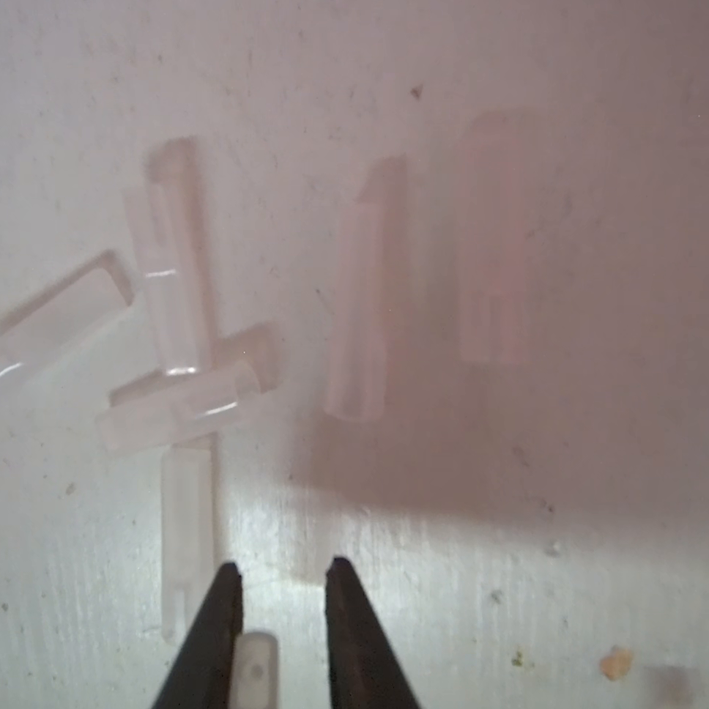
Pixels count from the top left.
Q: How much left-right adjustment before the fingers are lined up with the protective cap at (x=256, y=675) in cm?
A: Looks like 0.5 centimetres left.
